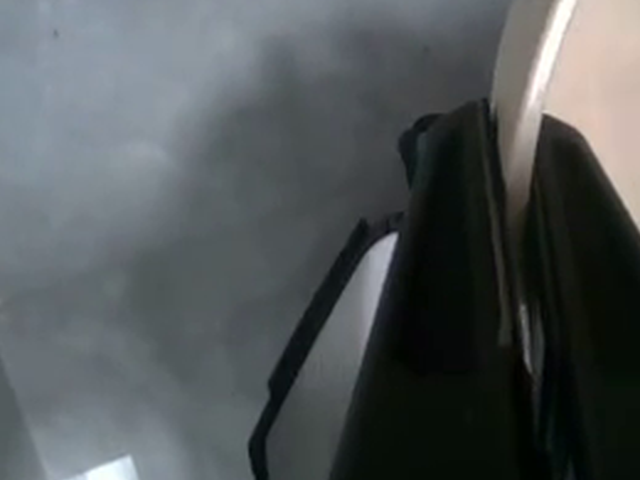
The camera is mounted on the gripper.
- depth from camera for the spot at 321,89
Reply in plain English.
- 68.8 centimeters or so.
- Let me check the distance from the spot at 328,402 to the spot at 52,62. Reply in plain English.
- About 39.2 centimeters.
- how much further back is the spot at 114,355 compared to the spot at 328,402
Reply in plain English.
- It's 24.4 centimeters deeper.
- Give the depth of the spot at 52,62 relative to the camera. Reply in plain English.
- Roughly 69.8 centimeters.
